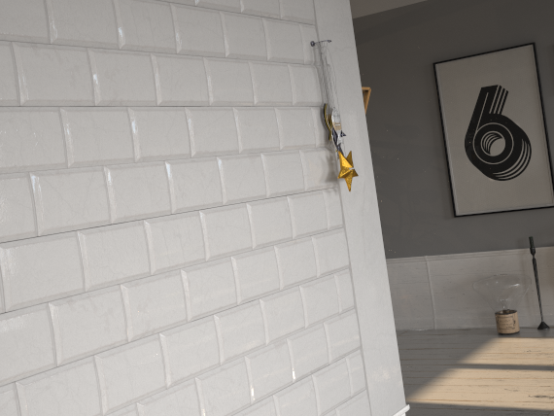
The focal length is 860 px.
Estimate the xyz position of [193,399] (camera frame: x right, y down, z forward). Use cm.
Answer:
(-18, 42, 188)

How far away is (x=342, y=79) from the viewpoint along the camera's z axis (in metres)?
2.61

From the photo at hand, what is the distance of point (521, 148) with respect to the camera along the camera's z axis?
255 inches

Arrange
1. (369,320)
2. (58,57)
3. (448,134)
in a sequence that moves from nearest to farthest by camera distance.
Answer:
(58,57) → (369,320) → (448,134)

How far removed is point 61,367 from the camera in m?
1.59

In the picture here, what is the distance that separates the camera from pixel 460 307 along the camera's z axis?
6900mm

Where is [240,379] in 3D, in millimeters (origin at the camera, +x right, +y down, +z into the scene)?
(-85, 401, 2027)

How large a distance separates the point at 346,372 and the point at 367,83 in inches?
195

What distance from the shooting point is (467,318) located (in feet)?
22.5

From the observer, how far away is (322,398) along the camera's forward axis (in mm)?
2322

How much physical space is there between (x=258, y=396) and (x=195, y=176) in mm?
556

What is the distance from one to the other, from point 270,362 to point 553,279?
4.82 m

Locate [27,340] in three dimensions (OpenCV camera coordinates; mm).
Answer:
(-438, 233, 1519)

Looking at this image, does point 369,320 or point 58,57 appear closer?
point 58,57

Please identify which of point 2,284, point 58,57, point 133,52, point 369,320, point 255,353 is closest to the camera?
point 2,284

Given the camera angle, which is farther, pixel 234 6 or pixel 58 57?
pixel 234 6

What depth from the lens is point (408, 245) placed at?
7.09m

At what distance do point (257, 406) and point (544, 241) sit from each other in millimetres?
4872

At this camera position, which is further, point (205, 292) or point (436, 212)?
point (436, 212)

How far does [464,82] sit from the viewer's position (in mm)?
6668

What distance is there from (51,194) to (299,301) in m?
0.88

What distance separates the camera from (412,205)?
7.03 meters

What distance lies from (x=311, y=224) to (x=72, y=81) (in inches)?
35.6
